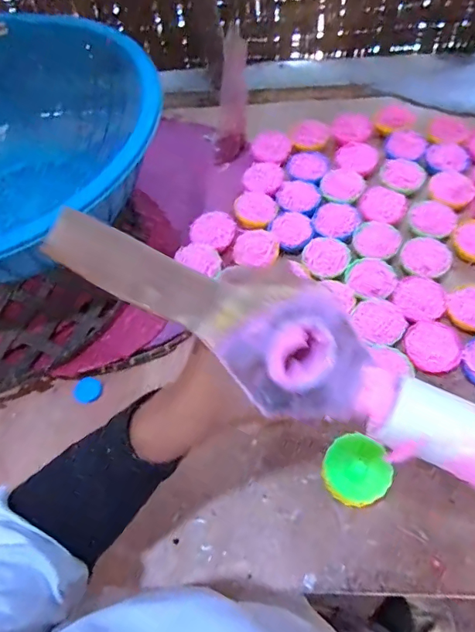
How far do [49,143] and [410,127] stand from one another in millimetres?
554

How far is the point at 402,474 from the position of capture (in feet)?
1.491

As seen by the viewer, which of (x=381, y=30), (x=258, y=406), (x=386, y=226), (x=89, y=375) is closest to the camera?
(x=258, y=406)

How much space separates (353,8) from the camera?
79.0 centimetres

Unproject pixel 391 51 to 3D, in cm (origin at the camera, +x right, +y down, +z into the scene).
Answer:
(29.6, -50.8, 84.5)

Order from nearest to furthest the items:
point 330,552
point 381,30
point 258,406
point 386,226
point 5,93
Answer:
point 258,406 → point 330,552 → point 386,226 → point 5,93 → point 381,30

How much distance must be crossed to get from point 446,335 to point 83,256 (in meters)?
0.435

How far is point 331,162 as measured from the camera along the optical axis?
0.653 m

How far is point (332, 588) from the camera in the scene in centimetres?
41.0

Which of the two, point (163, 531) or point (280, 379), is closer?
point (280, 379)

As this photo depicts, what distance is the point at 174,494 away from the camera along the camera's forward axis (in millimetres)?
457

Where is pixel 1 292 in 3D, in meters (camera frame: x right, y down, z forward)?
(-0.307, -0.031, 0.575)

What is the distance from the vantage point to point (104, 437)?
0.342 meters

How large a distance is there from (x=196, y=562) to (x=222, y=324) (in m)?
0.314

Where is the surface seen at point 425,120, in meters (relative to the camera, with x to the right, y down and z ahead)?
(0.289, -0.300, 0.675)

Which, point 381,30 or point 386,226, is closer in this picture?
point 386,226

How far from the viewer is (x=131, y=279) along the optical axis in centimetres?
20.6

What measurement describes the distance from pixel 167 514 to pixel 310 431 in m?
0.173

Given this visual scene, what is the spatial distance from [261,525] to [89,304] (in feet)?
1.088

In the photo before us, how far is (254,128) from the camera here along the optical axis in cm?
70.1

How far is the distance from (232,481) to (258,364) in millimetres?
281

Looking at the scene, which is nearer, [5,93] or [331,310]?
[331,310]

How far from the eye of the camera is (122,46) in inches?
22.37
